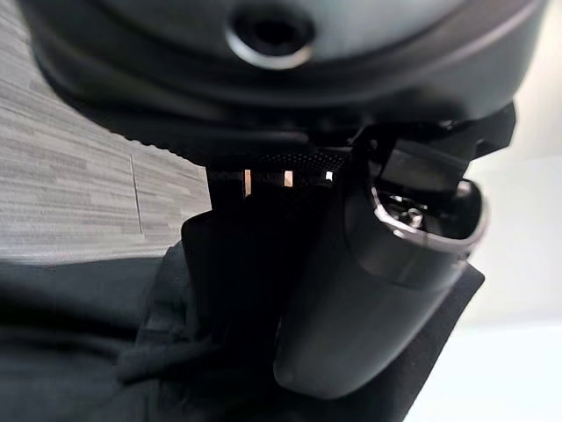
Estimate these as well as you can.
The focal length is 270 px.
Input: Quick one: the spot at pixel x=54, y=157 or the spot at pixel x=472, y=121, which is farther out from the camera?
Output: the spot at pixel x=54, y=157
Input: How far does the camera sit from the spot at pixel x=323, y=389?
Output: around 0.076 m
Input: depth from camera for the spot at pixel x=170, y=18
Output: around 0.037 m
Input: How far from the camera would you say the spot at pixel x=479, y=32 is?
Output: around 0.039 m
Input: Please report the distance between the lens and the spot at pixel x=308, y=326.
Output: around 0.069 m
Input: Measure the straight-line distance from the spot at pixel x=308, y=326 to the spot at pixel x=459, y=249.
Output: around 0.039 m
